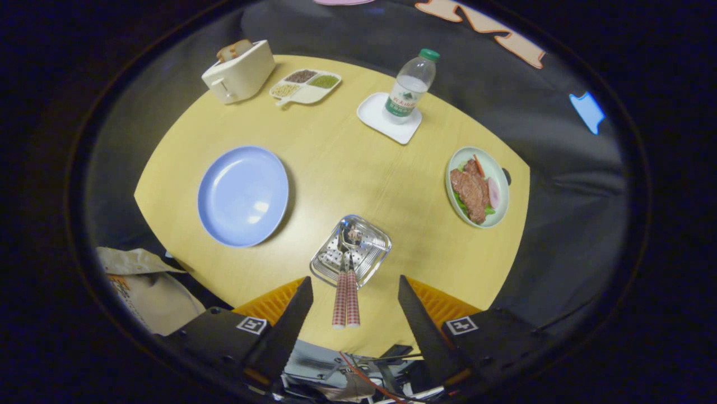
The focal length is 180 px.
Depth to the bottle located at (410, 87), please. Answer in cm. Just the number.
23.3
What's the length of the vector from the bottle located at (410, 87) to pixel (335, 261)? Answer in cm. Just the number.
36.8
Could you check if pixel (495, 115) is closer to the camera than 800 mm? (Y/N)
Y.
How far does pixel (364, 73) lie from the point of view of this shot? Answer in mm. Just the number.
376
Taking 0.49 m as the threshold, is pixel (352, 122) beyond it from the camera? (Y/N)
N.
